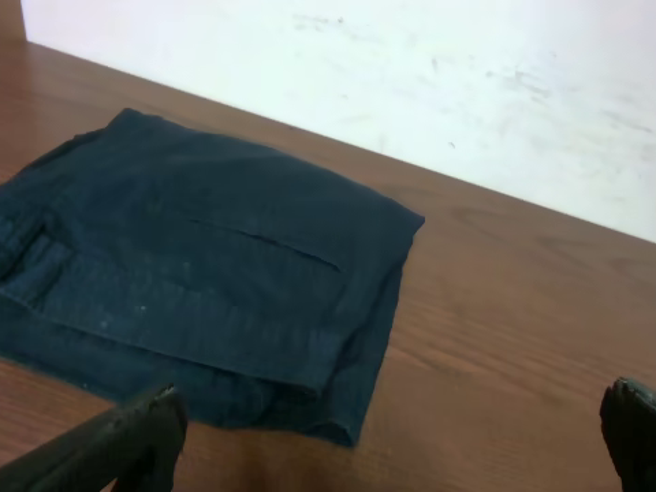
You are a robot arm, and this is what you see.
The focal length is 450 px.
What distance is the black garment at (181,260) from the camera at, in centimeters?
Estimated at 27.0 cm.

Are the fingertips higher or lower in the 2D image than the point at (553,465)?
The fingertips are higher in the 2D image.

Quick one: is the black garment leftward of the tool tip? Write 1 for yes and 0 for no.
1

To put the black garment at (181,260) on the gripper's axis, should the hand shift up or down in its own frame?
It's down.

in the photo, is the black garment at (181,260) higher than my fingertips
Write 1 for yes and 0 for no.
1.

